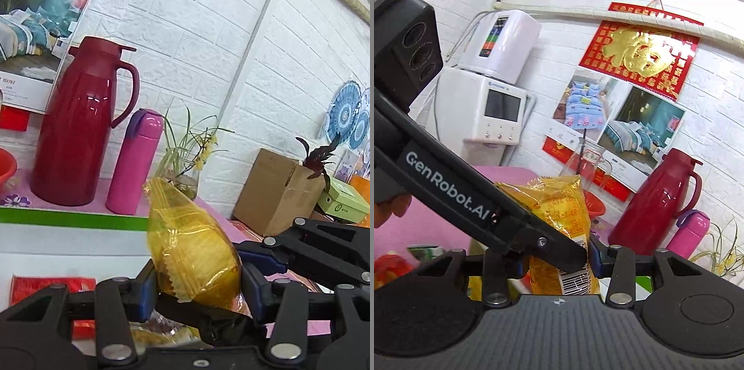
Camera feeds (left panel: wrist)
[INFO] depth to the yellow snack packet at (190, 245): 12 cm
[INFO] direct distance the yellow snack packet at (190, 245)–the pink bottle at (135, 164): 40 cm
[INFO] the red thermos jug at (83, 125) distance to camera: 46 cm
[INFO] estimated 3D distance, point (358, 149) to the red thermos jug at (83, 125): 139 cm
